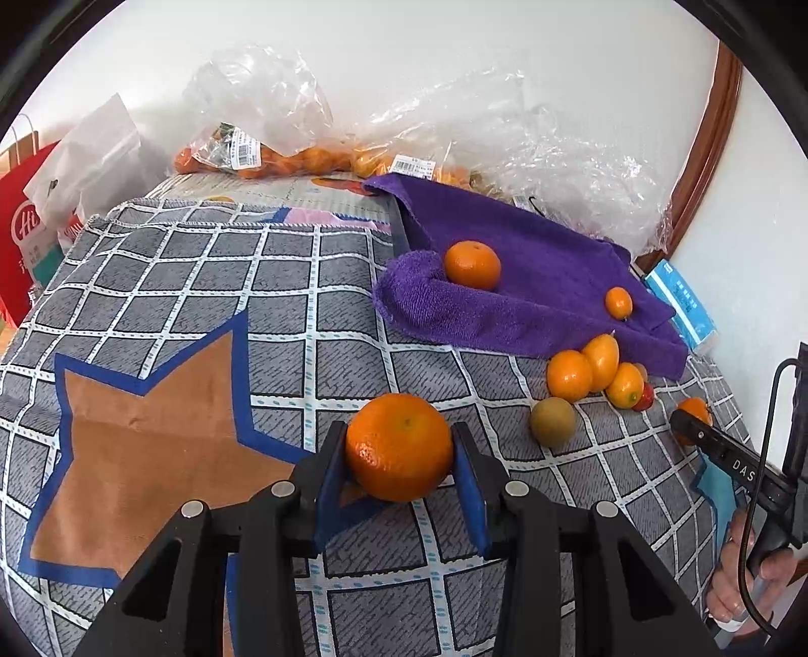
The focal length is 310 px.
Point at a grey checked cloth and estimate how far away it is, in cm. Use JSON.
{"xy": [152, 274], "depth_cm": 15.9}
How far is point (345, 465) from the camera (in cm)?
10.4
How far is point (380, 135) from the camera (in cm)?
33.3
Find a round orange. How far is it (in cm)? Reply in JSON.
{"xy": [399, 450], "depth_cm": 9.6}
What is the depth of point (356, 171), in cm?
35.4
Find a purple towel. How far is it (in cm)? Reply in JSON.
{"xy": [545, 307], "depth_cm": 17.7}
